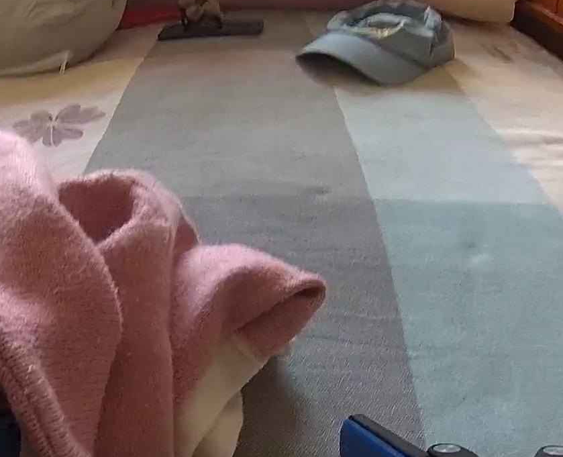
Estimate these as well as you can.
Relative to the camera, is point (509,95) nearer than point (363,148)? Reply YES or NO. NO.
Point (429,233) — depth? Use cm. 36.3 cm.
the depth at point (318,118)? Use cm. 50.6 cm.
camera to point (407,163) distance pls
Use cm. 44.2 cm.
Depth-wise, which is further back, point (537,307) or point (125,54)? Point (125,54).
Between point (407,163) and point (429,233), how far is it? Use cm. 10.0 cm.
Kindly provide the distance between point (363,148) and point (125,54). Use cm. 41.5 cm.
